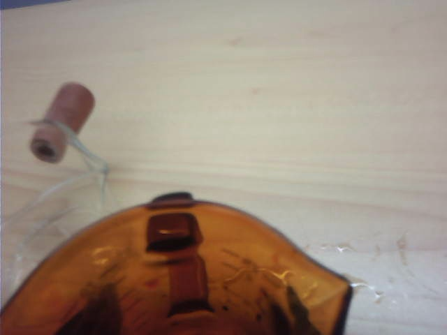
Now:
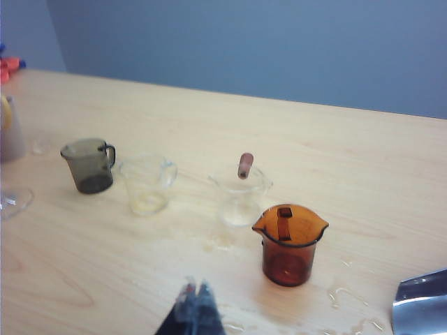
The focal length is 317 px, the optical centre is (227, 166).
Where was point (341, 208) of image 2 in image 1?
[332, 171]
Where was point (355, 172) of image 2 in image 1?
[339, 75]
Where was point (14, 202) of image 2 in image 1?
out of view
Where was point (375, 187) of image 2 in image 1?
[394, 96]
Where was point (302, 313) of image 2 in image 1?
out of view
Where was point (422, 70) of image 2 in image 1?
out of view
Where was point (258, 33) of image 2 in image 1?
out of view
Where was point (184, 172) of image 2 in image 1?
out of view
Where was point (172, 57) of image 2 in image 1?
out of view
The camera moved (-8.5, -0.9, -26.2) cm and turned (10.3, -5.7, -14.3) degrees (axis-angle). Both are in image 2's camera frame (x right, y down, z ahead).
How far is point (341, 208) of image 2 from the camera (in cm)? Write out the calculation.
In image 1: (332, 171)
Lens distortion: small
Corrected for the turn = (332, 171) rotated by (-10.3, 5.7, 14.3) degrees = (359, 262)
Disparity in y = 262 - 208 = 54 px
Pixels from centre = 262 - 166 = 96 px
Depth = (focal length * move down - pixels from centre * move ahead) / disparity = (317 * (-0.9) - 96 * (-26.2)) / 54 = (-285.3 - (-2515.2)) / 54 = 2229.9 / 54 = 41.3 cm
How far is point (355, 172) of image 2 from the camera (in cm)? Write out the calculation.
In image 1: (339, 75)
Lens distortion: small
Corrected for the turn = (339, 75) rotated by (-10.3, 5.7, 14.3) degrees = (385, 166)
Disparity in x = 385 - 355 = 30 px
Pixels from centre = 385 - 227 = 158 px
Depth = (focal length * move right - pixels from centre * move ahead) / disparity = (317 * (-8.5) - 158 * (-26.2)) / 30 = (-2694.5 - (-4139.6)) / 30 = 1445.1 / 30 = 48.2 cm
